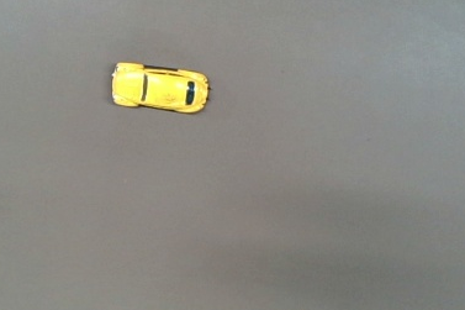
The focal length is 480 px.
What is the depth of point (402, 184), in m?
0.566
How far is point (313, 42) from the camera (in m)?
0.537
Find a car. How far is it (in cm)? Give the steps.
Position in the image: (159, 87)
Endpoints: (111, 82), (209, 94)
Apparent size = sqrt((209 - 111)^2 + (94 - 82)^2) = 99 px
True size: about 10.9 cm
Distance = focal length * true size / apparent size = 480 * 10.9 / 99 = 52.8 cm
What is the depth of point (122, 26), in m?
0.537
